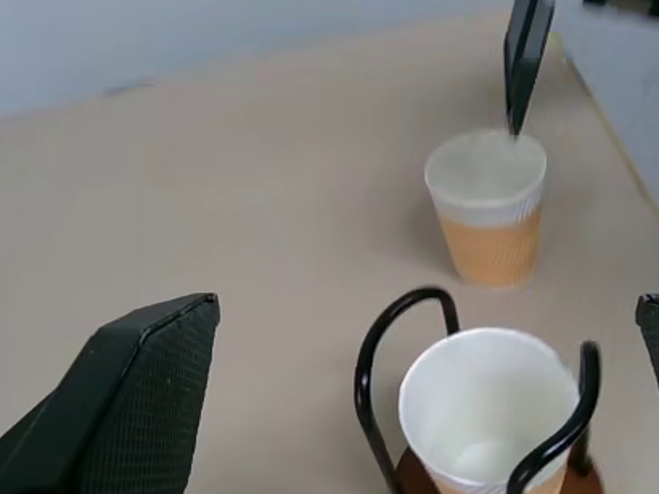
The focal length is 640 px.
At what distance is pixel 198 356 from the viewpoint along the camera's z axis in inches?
3.76

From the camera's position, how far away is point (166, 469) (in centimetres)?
8.0

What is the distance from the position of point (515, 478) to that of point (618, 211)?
0.272 m

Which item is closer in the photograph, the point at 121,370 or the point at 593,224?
the point at 121,370

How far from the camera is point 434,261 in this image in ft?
1.400

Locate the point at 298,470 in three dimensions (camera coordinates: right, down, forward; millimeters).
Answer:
(-17, 124, 349)

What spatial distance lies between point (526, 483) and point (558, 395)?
0.066 meters

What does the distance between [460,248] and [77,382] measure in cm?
32.3

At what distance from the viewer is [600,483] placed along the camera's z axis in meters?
0.294

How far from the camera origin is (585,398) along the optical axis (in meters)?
0.204

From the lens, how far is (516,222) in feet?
1.144

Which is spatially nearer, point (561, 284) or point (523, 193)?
point (523, 193)

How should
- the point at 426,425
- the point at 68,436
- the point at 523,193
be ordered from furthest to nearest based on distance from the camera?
the point at 523,193, the point at 426,425, the point at 68,436

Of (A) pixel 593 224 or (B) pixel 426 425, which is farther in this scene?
(A) pixel 593 224

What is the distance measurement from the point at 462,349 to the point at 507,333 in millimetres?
21

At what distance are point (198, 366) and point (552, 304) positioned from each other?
0.326 meters

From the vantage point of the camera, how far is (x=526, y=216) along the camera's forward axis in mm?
351

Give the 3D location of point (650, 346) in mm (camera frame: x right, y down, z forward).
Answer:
(52, 16, 100)

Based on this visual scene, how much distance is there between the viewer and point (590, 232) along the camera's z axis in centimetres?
40.9

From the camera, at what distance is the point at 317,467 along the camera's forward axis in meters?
0.347

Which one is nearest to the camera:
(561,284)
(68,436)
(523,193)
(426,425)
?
(68,436)

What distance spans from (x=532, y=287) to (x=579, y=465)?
0.418 ft

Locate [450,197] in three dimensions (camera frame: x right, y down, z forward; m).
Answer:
(0.066, -0.027, 0.344)
